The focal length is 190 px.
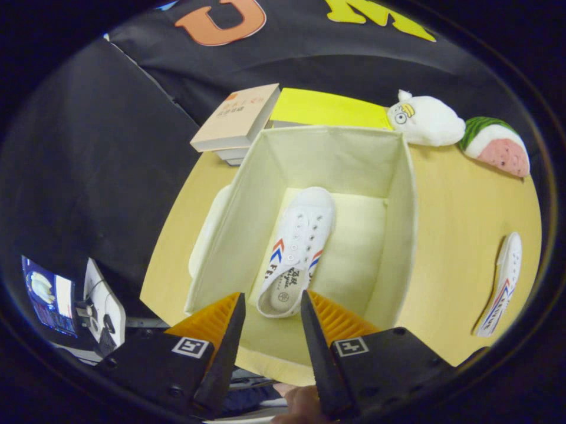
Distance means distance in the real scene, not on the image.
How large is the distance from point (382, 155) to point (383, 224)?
136 millimetres

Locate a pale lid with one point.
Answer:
[207, 232]

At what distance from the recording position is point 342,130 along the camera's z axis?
204mm

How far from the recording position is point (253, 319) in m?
0.218

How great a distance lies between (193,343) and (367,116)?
19.70 inches

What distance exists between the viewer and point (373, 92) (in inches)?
17.29

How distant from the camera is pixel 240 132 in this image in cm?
33.7

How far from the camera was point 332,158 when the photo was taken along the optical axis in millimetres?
256

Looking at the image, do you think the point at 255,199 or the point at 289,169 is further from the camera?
the point at 289,169

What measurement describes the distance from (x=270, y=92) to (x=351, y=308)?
574mm

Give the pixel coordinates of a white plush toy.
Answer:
(425, 120)

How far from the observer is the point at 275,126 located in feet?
1.143

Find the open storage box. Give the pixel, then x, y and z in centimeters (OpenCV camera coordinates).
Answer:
[405,223], at (12.8, 1.3, 16.7)

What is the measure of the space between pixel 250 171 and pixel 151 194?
67.7 cm

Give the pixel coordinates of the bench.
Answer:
[457,206]

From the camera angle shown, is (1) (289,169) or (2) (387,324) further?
(1) (289,169)

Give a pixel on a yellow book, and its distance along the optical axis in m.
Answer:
(328,108), 0.361 m

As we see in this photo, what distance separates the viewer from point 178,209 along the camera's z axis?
44.7cm

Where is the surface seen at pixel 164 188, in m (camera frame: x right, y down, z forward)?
(-0.517, -0.122, 0.714)

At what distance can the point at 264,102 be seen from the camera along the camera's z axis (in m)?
0.383

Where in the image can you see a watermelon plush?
[496,146]

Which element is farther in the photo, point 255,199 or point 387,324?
point 255,199

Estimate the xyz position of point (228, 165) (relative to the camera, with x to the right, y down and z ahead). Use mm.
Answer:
(-139, -138, 463)
